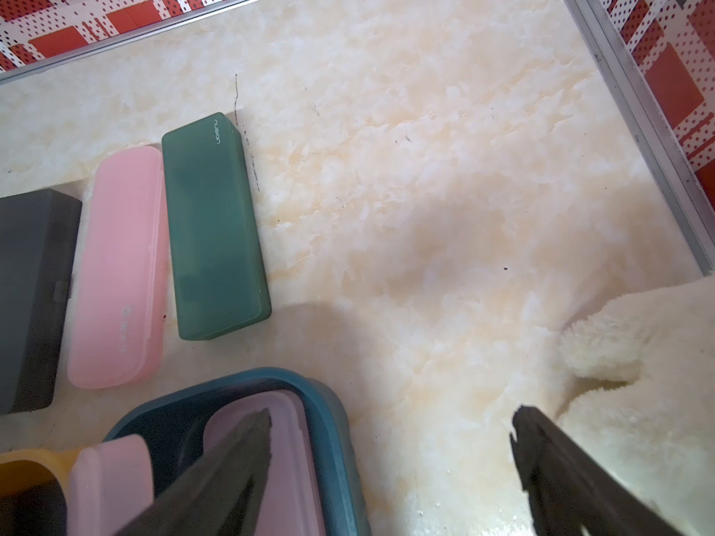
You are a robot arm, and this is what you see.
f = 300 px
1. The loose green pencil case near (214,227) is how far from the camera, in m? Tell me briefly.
The distance between the lens and the loose green pencil case near (214,227) is 0.291 m.
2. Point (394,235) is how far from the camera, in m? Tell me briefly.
The distance between the lens and point (394,235) is 0.273 m.
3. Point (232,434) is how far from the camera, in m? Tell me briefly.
The distance between the lens and point (232,434) is 0.087 m.
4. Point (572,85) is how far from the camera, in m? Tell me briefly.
The distance between the lens and point (572,85) is 0.272 m.
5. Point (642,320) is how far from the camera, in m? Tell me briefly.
The distance between the lens and point (642,320) is 0.165 m.
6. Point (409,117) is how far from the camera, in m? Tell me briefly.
The distance between the lens and point (409,117) is 0.300 m.
